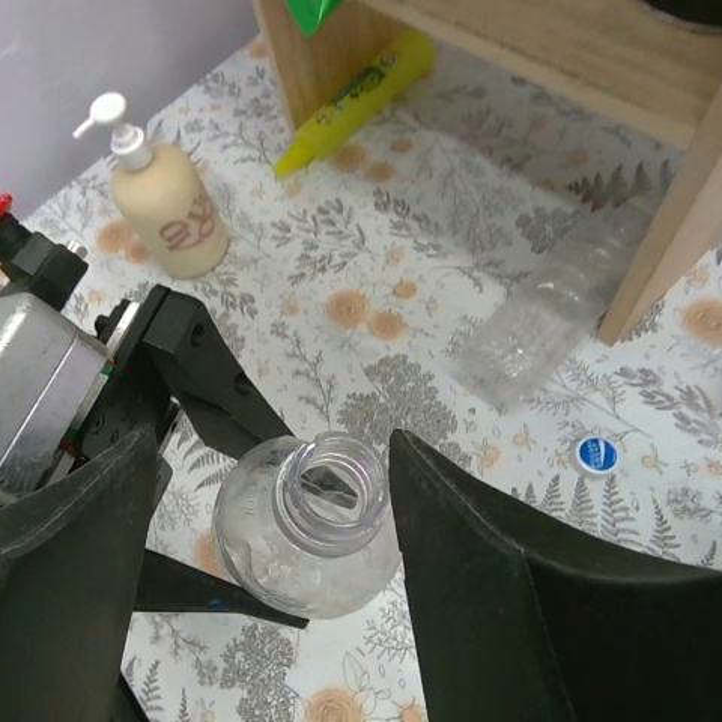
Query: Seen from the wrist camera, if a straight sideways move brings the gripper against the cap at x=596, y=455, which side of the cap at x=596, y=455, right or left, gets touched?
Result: left
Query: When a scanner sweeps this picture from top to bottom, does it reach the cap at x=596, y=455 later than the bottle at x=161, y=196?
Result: yes
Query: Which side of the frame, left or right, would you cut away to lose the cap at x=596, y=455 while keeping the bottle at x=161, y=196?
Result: right
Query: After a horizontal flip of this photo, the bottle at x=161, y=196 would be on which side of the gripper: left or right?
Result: right
